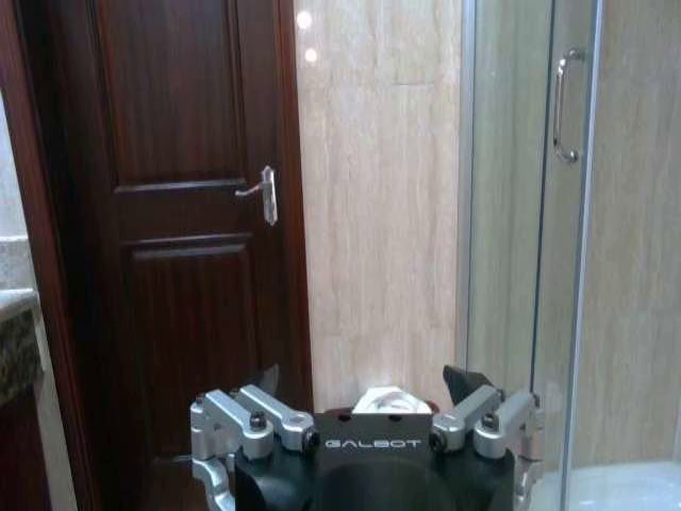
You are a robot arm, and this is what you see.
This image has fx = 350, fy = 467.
distance from camera to the towel at (389, 400) (centimetres) = 110.7
further back: pixel (212, 279) or pixel (570, 302) = pixel (212, 279)
pixel (247, 58) camera depth (centimetres) = 111.2
pixel (338, 233) depth estimate (centimetres) = 111.0
pixel (183, 71) range from camera (centimetres) = 110.6
camera depth of pixel (136, 124) (centimetres) = 111.5
